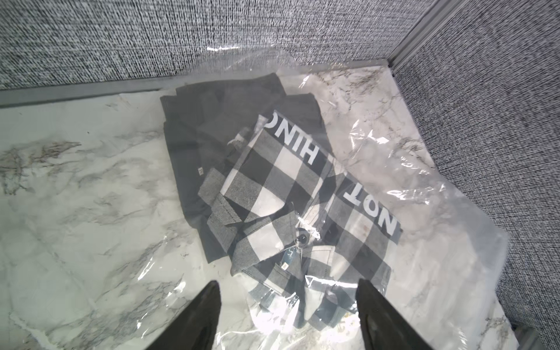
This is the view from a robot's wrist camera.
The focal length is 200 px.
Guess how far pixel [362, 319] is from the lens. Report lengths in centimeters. 8.5 cm.
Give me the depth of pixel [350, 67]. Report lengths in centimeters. 47.1 cm.
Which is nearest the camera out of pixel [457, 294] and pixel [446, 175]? Pixel [457, 294].
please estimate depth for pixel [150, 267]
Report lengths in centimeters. 25.6 cm.
